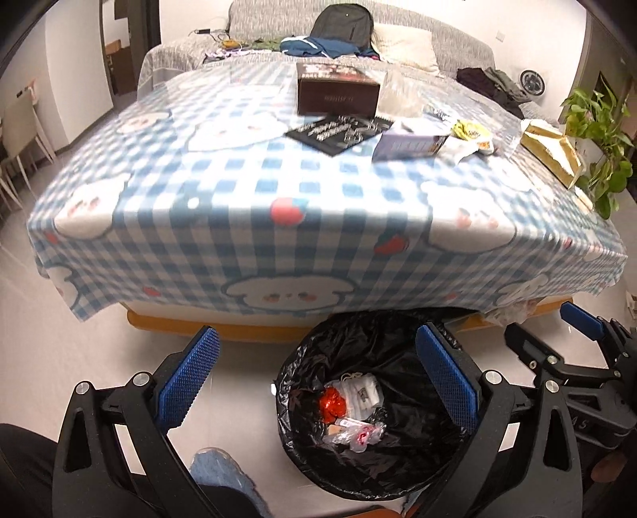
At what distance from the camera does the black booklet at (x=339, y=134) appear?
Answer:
212 mm
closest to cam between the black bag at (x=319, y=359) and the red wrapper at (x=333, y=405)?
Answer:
the black bag
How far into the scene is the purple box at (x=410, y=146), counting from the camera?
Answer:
196 mm
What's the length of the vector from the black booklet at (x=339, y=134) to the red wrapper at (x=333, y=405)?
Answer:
458 mm
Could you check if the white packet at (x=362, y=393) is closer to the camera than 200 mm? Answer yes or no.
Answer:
no
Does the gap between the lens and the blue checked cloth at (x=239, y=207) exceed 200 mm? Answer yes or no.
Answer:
no
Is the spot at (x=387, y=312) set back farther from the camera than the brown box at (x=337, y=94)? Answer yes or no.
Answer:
yes
